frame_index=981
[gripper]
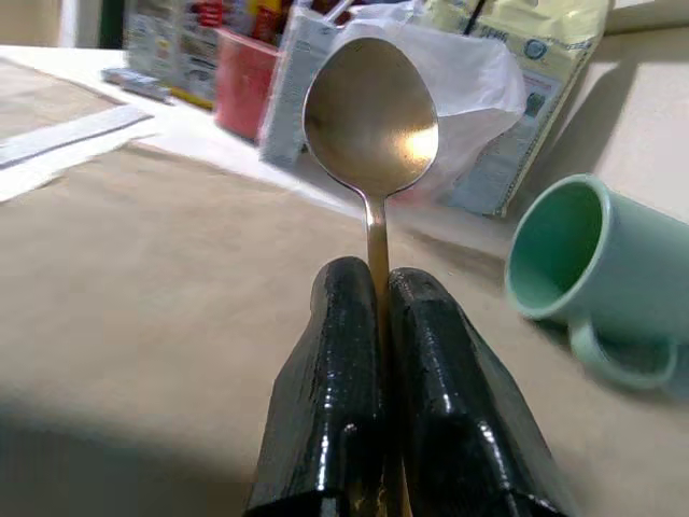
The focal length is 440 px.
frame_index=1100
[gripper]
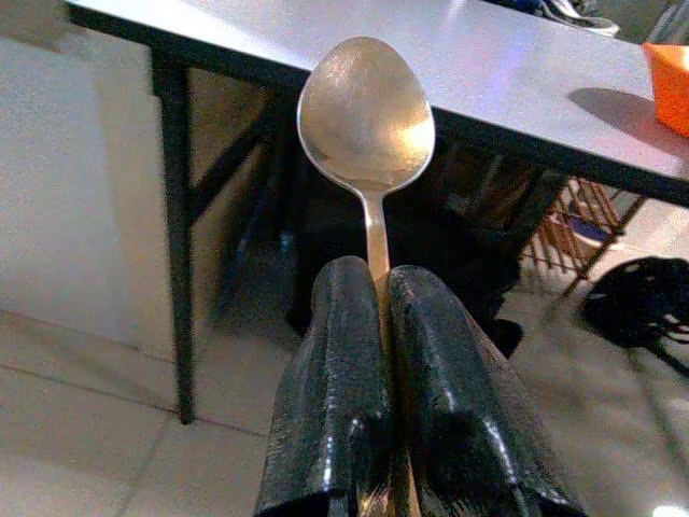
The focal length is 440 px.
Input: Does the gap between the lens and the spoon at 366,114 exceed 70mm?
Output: Yes.
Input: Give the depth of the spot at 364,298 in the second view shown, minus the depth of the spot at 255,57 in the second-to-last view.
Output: -299mm.
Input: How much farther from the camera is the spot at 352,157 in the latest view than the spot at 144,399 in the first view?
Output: 21mm.
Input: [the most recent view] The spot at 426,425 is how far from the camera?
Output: 61mm.
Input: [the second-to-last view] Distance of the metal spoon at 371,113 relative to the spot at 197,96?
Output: 404mm.
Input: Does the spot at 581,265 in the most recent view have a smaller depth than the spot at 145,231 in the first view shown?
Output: No.
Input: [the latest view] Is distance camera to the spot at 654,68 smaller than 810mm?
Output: Yes.
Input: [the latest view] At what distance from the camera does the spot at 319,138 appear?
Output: 133mm.
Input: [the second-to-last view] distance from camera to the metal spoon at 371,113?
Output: 131mm.
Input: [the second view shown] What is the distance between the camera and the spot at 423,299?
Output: 76mm.
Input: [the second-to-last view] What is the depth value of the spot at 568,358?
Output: 207mm.
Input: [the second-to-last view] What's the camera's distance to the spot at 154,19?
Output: 458mm.
